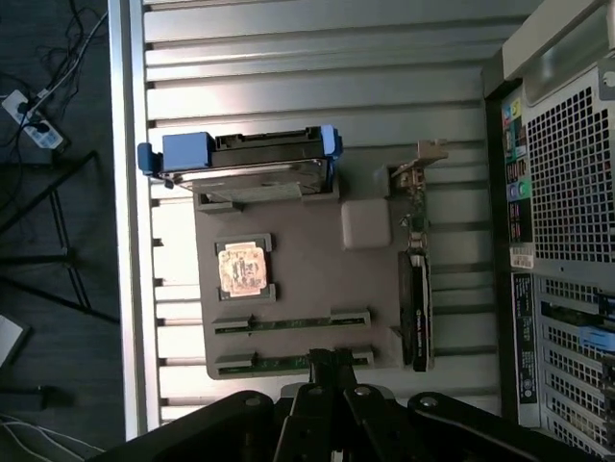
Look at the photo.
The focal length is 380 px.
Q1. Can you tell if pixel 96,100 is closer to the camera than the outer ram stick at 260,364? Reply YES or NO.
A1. NO

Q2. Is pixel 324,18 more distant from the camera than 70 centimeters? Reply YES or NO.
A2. NO

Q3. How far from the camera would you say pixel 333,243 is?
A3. 36.2 centimeters

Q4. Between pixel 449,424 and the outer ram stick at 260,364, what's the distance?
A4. 28.4 centimeters

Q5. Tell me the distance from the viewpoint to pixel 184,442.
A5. 8.0 centimeters

